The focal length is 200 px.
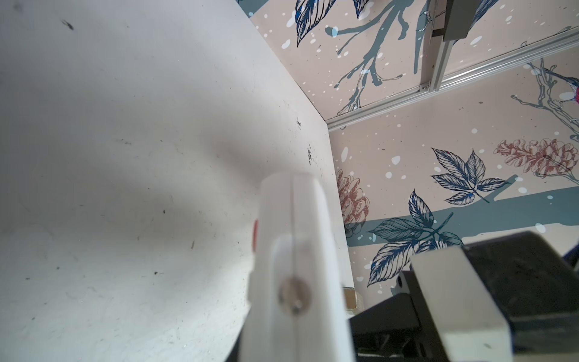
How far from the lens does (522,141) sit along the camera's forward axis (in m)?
0.625

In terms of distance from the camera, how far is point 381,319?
5.34 inches

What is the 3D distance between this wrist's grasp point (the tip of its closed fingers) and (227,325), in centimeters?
17.7

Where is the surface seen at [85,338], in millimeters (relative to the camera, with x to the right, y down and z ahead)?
(-128, 96, 128)

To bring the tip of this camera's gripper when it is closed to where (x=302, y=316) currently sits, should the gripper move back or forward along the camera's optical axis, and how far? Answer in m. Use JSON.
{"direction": "back", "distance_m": 0.031}

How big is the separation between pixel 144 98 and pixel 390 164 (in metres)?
0.811

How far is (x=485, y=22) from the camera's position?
0.565 metres

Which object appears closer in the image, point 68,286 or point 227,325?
point 68,286

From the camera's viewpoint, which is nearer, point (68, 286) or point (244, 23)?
point (68, 286)

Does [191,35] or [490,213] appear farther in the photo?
[490,213]

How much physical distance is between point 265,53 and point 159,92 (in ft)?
1.084

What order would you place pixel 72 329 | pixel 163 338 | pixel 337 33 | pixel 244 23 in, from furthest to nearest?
pixel 337 33 → pixel 244 23 → pixel 163 338 → pixel 72 329

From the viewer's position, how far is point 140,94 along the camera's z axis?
0.190m

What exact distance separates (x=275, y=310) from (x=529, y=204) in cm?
88.4

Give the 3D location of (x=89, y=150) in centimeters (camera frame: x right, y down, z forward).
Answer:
(-14.6, -1.8, 14.9)

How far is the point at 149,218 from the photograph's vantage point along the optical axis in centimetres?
17.6

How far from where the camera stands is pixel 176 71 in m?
0.234

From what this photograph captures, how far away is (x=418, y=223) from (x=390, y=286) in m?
0.231

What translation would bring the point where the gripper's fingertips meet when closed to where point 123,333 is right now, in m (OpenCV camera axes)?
(-0.116, 0.054, 0.051)

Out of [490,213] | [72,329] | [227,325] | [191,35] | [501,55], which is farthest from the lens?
[501,55]

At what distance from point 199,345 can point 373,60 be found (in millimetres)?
761

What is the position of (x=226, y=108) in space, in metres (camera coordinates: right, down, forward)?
(-0.091, -0.094, 0.300)

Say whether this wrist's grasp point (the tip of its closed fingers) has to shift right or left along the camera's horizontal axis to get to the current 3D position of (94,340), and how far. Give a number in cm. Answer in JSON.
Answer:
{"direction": "left", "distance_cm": 12.4}

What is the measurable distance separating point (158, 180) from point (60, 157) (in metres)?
0.064

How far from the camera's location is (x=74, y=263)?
0.131 metres

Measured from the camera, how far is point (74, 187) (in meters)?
0.138

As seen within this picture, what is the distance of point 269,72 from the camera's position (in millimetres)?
465
